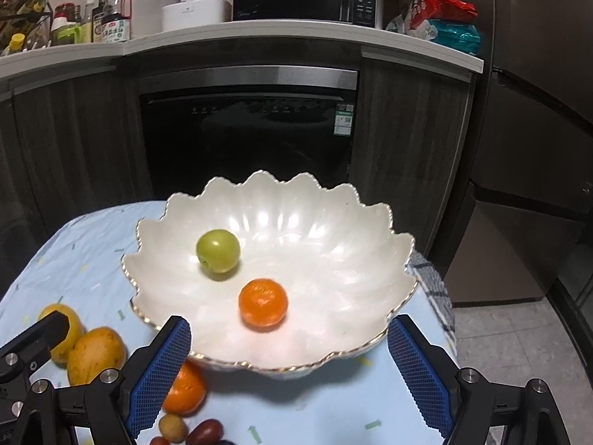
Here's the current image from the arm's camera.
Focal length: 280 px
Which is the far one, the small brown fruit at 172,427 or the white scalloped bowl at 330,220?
The white scalloped bowl is the more distant one.
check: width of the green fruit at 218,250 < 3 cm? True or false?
false
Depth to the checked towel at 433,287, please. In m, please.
0.299 m or so.
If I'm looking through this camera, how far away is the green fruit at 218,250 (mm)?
281 mm from the camera.
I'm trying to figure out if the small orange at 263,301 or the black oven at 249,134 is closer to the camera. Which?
The small orange, it seems.
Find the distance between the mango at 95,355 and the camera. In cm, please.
17.4 cm from the camera.
